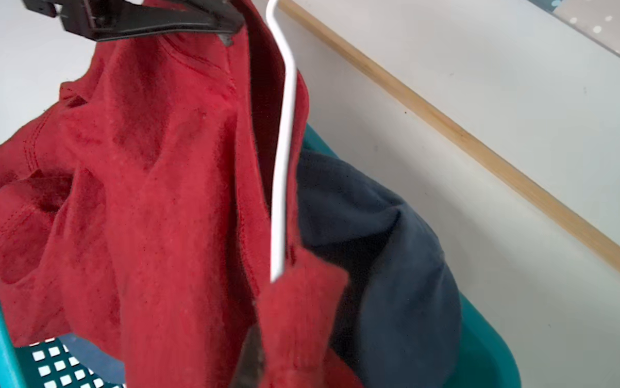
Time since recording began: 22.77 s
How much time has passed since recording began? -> 22.77 seconds have passed since recording began.
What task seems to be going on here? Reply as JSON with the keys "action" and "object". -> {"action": "handling laundry at a basket", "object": "red garment"}
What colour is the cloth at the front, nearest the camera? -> Red
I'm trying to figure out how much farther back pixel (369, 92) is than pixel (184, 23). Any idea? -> 26.0 cm.
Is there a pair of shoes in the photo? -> No, there are no shoes in view.
